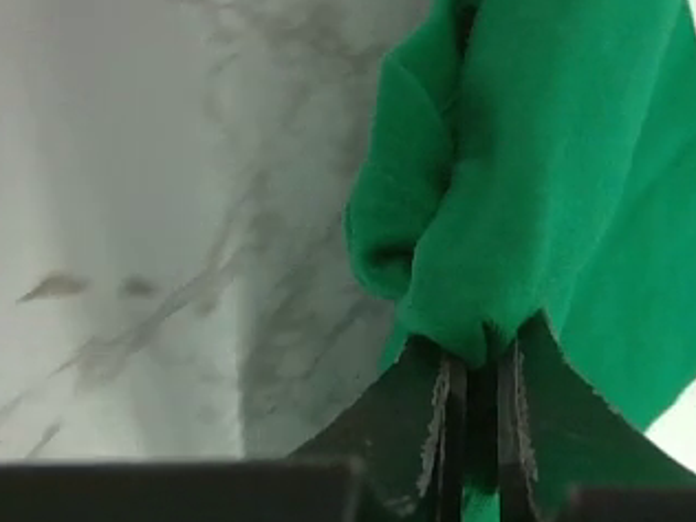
Q1. For this image, determine the depth of the surface at (x=188, y=421).
A1. roughly 9.8 inches

Q2. Camera distance of the surface at (x=639, y=470)?
A2. roughly 2.9 inches

Q3. Please tell me the depth of the surface at (x=529, y=349) as seen from the camera.
A3. roughly 4.3 inches

Q4. What distance is there between the surface at (x=650, y=388) and the surface at (x=188, y=421)?
A4. roughly 6.3 inches

